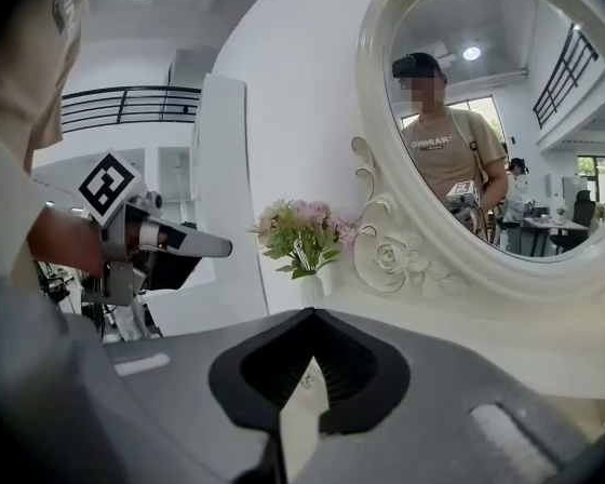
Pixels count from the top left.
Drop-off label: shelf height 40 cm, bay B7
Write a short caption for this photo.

A gripper's view of a flower bouquet next to a decorative oval mirror.

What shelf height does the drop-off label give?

The label gives a shelf height of 40 cm.

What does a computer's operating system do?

It manages the computer's hardware and lets other programs run on it.

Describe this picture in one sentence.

A gripper's dark jaws point toward a white surface with a bunch of pink and white flowers beside an ornate cream-framed mirror, which reflects a person in a cap and tan T-shirt, while another gripper with a black-and-white square marker is at the left.

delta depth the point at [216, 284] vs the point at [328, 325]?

26.8 in

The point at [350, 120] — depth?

11.8 in

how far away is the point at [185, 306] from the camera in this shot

26.8 in

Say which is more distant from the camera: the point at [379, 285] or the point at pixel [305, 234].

the point at pixel [305, 234]

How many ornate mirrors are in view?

There is one ornate mirror.

